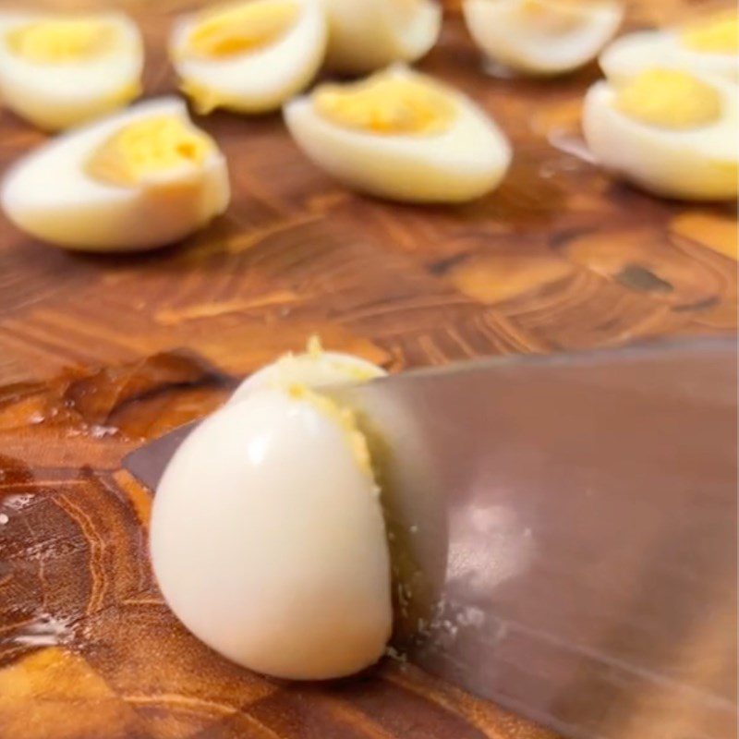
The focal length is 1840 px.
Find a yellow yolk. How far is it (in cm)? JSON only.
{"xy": [387, 106], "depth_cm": 38.7}
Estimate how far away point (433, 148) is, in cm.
38.0
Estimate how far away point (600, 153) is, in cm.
40.3
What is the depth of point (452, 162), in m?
0.380
